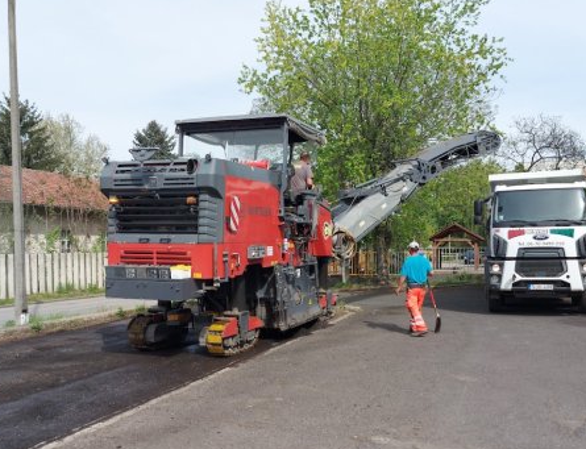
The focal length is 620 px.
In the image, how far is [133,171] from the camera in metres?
8.51

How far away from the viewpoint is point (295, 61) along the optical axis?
22.4 m

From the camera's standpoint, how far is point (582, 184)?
13429 mm

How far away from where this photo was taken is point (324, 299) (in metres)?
11.8

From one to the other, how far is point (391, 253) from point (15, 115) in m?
20.7

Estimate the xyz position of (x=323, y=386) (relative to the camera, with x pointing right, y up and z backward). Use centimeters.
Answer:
(34, -182, -687)

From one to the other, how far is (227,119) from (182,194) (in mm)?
2125

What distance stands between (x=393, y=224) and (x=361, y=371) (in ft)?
59.3

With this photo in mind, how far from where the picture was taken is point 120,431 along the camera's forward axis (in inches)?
212

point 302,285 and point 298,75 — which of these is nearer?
point 302,285

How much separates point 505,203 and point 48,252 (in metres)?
16.0

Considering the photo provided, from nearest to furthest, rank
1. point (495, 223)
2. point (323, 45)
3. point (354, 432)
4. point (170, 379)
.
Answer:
point (354, 432) < point (170, 379) < point (495, 223) < point (323, 45)

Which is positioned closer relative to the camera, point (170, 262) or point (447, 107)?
point (170, 262)

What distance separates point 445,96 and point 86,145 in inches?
1296

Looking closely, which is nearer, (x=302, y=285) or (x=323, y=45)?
(x=302, y=285)

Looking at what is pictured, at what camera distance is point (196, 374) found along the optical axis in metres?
7.80

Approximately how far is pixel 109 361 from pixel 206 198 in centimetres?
279

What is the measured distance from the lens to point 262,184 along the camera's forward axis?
30.4 feet

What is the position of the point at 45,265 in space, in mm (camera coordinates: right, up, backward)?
(-7563, -1257, -19112)

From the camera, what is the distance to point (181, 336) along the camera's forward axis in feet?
33.2

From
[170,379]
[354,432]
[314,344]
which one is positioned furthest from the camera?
[314,344]

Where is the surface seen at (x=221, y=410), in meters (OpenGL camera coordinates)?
(-0.69, -1.81, -5.99)

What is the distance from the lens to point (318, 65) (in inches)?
872
